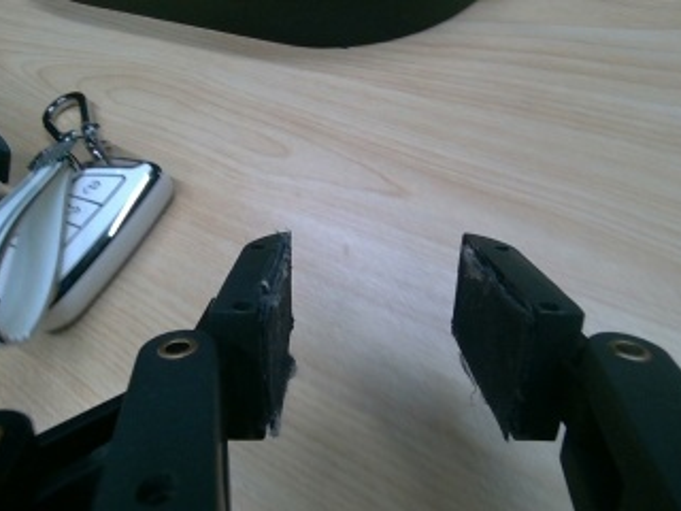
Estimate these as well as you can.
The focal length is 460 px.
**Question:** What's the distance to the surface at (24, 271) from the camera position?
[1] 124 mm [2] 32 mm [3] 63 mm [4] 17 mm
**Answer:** 1

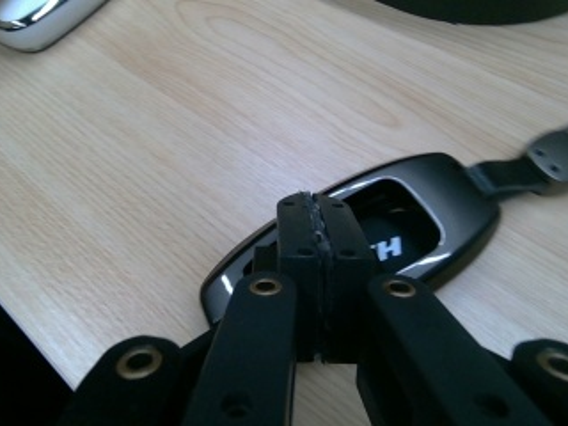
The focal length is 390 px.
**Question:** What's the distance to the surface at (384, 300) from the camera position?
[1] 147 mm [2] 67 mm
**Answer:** 2

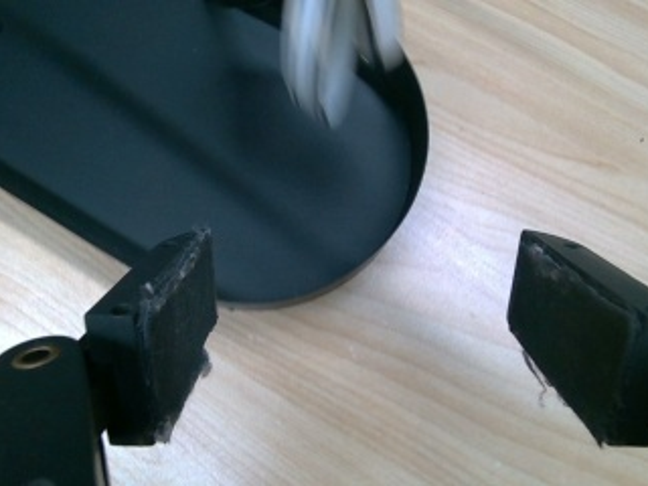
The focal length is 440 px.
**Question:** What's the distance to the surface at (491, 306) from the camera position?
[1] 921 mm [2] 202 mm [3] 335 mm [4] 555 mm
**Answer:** 2

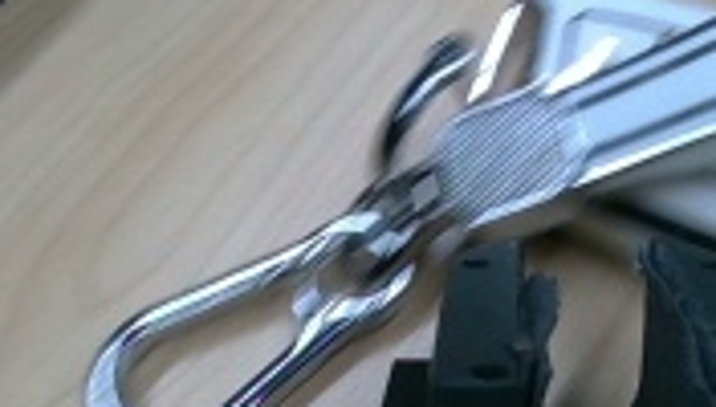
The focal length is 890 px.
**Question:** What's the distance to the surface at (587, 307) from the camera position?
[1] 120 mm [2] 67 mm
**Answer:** 1

